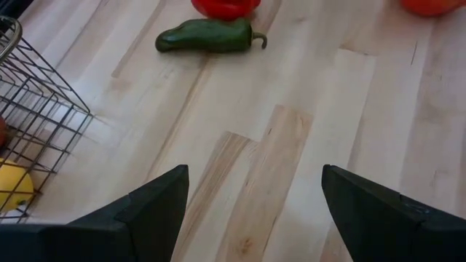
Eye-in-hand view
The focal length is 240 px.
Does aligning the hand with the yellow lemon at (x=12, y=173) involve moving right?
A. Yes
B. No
B
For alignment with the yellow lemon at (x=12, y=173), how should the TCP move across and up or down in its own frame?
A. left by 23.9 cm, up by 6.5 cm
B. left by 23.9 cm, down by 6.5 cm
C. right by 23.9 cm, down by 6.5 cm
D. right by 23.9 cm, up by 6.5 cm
B
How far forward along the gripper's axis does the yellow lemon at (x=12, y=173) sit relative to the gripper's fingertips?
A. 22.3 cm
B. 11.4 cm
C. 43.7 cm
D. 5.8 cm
B
